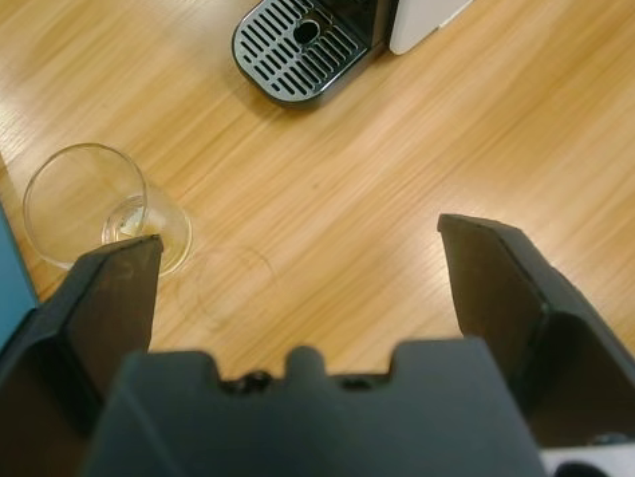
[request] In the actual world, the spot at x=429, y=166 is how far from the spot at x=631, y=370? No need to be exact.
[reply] 24 centimetres
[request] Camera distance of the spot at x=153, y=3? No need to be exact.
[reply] It's roughly 33 centimetres from the lens.
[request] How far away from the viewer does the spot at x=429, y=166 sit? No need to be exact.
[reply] The spot at x=429, y=166 sits about 29 centimetres away.
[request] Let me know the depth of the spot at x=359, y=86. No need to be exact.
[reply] About 31 centimetres.
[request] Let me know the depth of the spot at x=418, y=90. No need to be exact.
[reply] About 31 centimetres from the camera.
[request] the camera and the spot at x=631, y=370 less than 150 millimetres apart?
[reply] yep
